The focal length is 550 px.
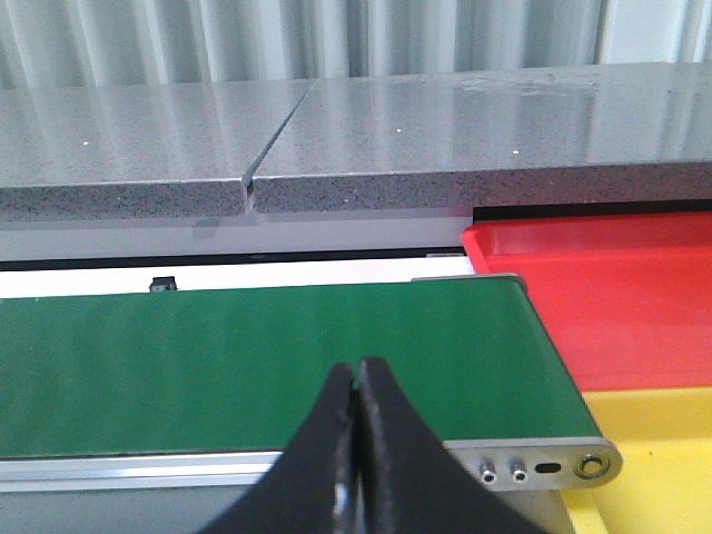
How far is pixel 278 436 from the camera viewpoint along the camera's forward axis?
0.853ft

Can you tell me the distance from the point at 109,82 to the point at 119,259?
69.6 cm

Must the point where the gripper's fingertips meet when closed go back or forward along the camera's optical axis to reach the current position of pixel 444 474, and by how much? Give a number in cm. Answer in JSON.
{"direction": "back", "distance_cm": 4.4}

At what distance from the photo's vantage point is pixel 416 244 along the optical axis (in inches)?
22.62

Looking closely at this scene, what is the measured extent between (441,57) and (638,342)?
790 millimetres

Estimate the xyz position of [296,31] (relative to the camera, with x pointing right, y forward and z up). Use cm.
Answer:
(-11.2, 109.4, 44.1)

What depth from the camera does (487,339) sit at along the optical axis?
1.050 feet

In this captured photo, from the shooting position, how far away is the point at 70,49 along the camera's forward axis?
1.157 m

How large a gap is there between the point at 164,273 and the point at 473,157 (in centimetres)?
33.6

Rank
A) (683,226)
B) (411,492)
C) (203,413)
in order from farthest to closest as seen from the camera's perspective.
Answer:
(683,226) → (203,413) → (411,492)

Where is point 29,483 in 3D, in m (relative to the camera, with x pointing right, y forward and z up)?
(-0.152, 0.260, -0.108)

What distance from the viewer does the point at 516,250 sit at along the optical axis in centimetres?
55.4

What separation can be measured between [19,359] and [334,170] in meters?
0.311

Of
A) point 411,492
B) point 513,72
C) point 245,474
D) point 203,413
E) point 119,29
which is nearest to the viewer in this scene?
point 411,492

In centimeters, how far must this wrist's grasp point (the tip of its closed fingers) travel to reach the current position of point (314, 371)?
19.1

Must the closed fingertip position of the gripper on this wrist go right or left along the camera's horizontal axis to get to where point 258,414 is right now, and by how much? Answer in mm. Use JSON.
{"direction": "left", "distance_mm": 50}

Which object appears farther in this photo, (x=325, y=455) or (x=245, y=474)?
(x=245, y=474)

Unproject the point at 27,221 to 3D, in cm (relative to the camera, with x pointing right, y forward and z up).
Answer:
(-32.6, 55.4, 3.2)

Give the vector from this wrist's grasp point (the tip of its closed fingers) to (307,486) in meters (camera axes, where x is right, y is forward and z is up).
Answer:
(-0.009, -0.046, 0.002)

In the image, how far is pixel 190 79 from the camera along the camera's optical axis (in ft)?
3.745

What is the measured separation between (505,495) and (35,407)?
0.241 m

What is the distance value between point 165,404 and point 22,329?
0.136 metres

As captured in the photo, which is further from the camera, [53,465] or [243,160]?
[243,160]

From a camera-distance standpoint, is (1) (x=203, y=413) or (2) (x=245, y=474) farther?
(1) (x=203, y=413)

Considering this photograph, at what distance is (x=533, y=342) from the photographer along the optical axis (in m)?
0.317

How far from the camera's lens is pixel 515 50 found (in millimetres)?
1082

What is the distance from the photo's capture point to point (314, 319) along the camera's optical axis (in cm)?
34.7
